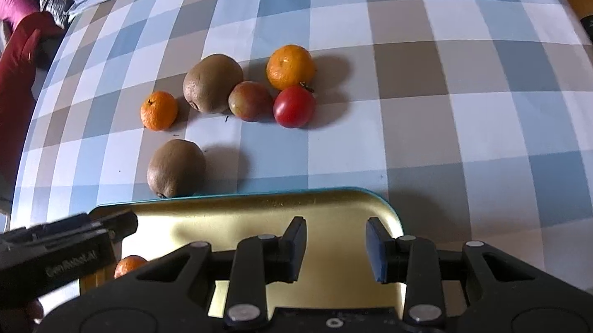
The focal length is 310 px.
in this photo, which way does the kiwi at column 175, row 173 have to slide to end up at the larger orange at column 290, row 65: right or left?
Right
In this wrist-camera shot, is the kiwi to the right or the left of the tomato at column 295, row 104?
Left
What displacement of the larger orange at column 290, row 65, in camera-frame left/right, up/down and forward/back, would make it coincide with the gold tray at column 336, row 278? A rough figure will do.
Right by 2 inches, then down by 7 inches, then back by 1 inch
Is the larger orange at column 290, row 65 narrow enough to fit between gripper fingers opened all the way to 1 inch? Reply YES or NO.
NO
Assess: is the tomato at column 295, row 104 narrow enough for a finger spread of 3 inches? Reply YES or NO.
YES
